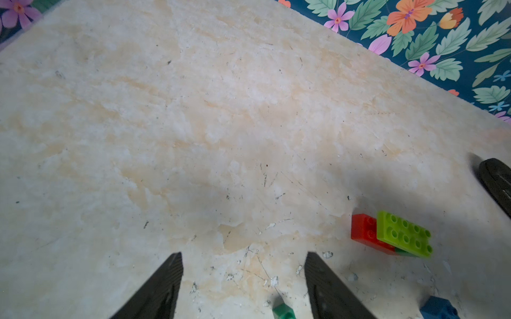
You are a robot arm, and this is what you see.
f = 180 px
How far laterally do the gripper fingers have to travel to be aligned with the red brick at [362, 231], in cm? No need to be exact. right: 15 cm
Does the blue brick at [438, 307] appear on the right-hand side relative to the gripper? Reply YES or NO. YES
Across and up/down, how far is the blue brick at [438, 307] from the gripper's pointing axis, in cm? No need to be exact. right: 24 cm, down: 17 cm
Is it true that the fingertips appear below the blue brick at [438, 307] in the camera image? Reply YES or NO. NO
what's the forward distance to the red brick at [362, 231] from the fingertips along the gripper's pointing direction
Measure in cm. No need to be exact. approx. 10 cm
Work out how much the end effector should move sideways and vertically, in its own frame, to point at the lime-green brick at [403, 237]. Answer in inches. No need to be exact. right: 7 in, down: 3 in
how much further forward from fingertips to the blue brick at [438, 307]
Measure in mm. approx. 58 mm
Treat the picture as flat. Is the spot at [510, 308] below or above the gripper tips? below
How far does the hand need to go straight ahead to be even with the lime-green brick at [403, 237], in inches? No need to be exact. approx. 3 in
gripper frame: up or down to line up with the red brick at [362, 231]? down
